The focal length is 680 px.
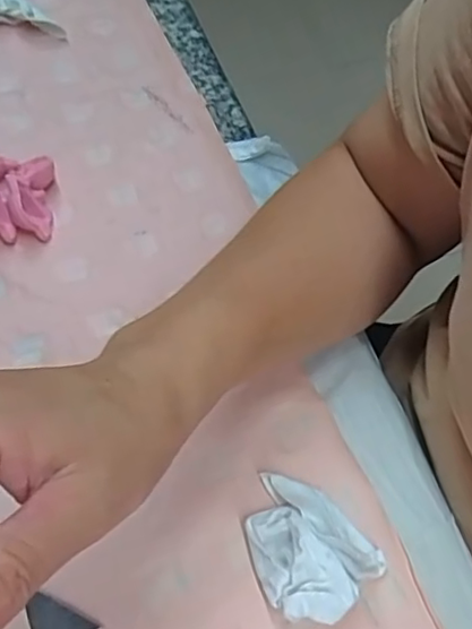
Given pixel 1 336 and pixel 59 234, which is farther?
pixel 59 234

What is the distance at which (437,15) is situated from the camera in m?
0.273

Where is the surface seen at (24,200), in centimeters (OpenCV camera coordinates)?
(-12.5, -6.8, 41.2)

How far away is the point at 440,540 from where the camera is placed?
316mm

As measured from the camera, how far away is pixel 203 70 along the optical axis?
50.4 centimetres

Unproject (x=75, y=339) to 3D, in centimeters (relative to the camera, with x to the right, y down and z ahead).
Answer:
(-8.7, 1.4, 37.8)

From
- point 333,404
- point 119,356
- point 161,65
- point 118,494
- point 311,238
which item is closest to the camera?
point 118,494

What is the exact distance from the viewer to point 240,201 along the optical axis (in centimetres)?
42.7

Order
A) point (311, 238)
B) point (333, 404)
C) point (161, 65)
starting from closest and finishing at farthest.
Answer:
1. point (311, 238)
2. point (333, 404)
3. point (161, 65)

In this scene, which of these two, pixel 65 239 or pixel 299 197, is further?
pixel 65 239

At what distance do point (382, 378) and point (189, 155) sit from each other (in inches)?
7.87

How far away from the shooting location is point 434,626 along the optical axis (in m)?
0.297

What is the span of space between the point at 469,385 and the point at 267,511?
11.2 cm

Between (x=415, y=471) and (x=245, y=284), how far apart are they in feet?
0.437

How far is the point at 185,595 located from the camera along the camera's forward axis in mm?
306

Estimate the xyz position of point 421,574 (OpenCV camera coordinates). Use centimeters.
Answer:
(8.6, 12.0, 30.8)

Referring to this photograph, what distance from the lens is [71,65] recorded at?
1.683 ft

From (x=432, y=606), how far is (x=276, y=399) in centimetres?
12.2

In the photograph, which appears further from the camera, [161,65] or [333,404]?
[161,65]

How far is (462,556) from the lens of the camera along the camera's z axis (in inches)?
12.31

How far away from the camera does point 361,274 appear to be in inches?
12.94

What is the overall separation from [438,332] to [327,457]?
88 millimetres

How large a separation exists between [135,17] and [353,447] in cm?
38.8
